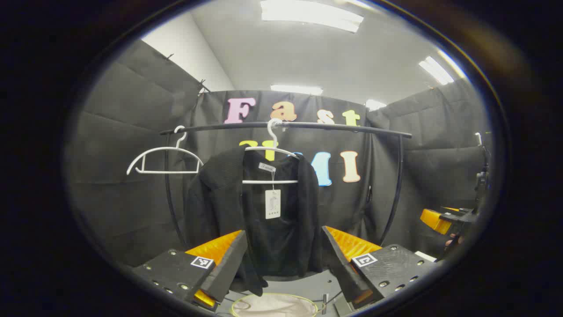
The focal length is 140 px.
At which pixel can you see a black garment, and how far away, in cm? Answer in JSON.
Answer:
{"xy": [274, 244], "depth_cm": 39.3}

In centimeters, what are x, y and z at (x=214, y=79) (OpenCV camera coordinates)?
(-122.5, -169.7, 196.2)

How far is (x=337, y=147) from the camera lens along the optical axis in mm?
1222

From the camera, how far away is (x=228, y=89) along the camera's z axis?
2738 mm

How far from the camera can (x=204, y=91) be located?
4.325 feet

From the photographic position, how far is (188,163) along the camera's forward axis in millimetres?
1096

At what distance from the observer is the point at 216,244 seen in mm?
105

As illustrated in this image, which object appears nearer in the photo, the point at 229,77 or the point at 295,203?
the point at 295,203

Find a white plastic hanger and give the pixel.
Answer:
(274,148)

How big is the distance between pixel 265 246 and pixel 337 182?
1.01m

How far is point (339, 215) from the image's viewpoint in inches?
45.58

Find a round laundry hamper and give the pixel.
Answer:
[275,304]

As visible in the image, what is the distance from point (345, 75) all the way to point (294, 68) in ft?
3.50

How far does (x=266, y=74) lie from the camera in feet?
8.29

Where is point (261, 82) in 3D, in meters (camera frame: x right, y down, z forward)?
(-0.474, -2.159, 2.910)

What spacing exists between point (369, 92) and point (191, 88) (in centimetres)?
353.9

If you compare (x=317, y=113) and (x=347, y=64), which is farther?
(x=347, y=64)

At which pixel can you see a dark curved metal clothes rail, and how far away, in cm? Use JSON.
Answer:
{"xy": [334, 127], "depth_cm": 40.0}

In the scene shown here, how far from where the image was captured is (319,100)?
128.0 cm

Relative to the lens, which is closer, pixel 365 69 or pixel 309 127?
pixel 309 127

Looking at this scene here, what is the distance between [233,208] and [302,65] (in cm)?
293.2
